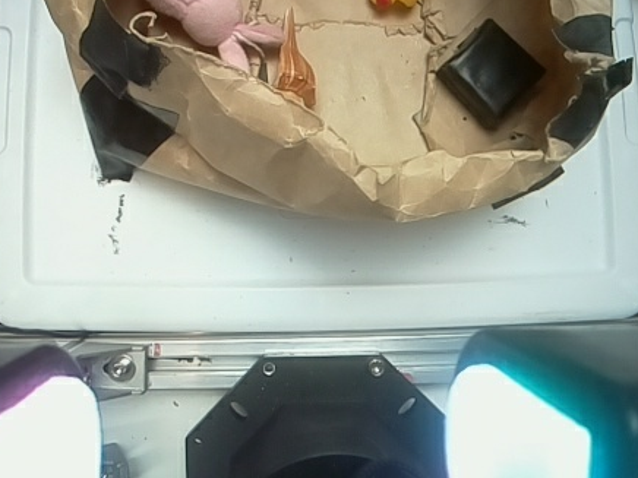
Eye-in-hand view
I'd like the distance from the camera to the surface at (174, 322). Roughly 11.3 inches.
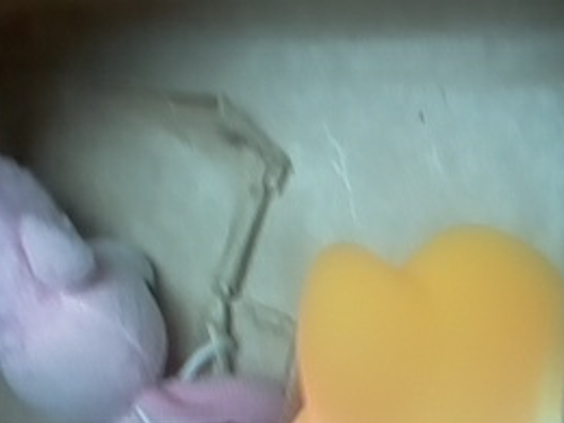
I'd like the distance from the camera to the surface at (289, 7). Roughly 6.9 inches.
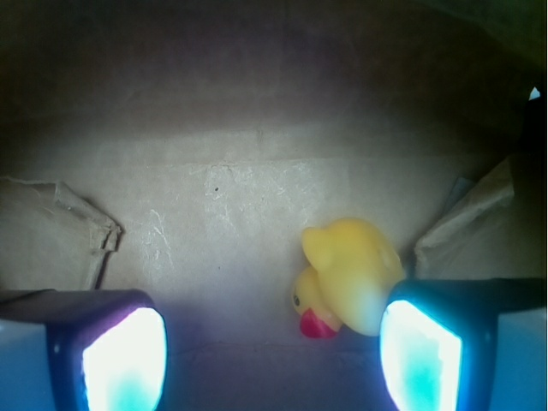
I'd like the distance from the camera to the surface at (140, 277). Roughly 3.7 inches.
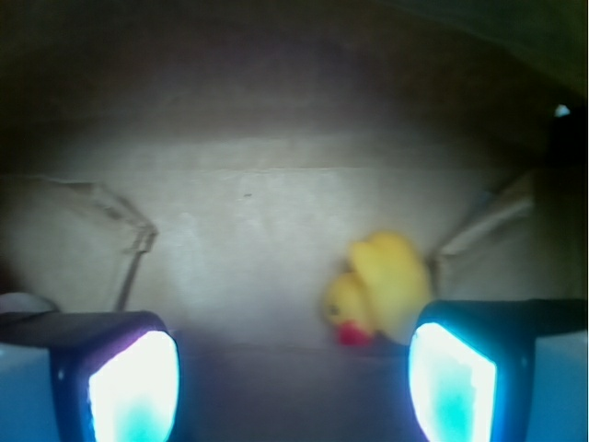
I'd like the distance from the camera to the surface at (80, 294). Roughly 4.0 inches.
